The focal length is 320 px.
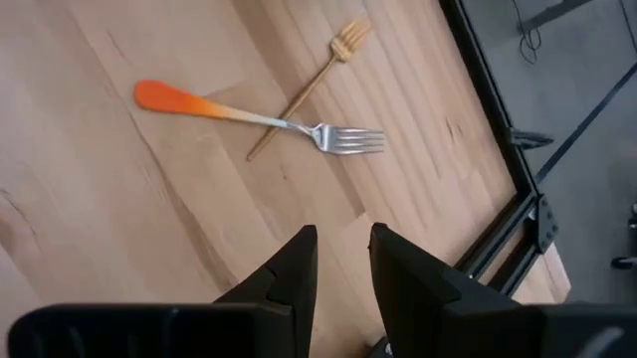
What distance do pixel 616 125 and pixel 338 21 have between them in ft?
13.34

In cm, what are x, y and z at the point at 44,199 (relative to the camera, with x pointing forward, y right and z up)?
(18.6, -15.9, -1.1)

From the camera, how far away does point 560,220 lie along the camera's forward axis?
7.631 ft

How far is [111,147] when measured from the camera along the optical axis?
20.7cm

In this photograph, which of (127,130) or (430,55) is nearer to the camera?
(127,130)

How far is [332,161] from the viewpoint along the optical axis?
296 millimetres

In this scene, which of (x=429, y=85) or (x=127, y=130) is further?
(x=429, y=85)

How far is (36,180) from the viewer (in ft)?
0.61

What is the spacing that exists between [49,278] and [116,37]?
158 millimetres

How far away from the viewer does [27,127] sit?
18.6 cm

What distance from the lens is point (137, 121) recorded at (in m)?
0.22

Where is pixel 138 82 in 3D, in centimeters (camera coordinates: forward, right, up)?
(21.9, -12.1, 6.8)

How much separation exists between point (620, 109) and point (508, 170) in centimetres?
401.5

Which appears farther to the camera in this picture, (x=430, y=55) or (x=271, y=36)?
(x=430, y=55)

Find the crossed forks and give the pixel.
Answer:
(330, 138)

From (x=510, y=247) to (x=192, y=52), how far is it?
1.377ft

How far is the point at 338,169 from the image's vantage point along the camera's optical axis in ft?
0.98

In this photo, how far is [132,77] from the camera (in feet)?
0.72
